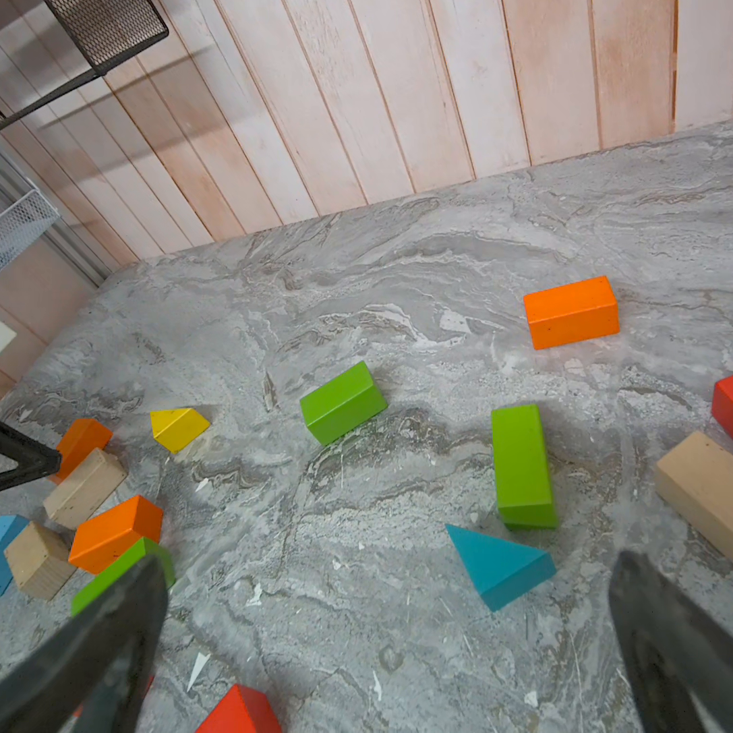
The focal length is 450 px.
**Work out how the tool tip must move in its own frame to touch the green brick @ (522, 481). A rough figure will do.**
Right 72 millimeters, then down 99 millimeters, then forward 127 millimeters.

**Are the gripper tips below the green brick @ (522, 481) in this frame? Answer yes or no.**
Yes.

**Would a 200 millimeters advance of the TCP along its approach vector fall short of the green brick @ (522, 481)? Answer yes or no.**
No.

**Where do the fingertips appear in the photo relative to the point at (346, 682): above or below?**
Above.

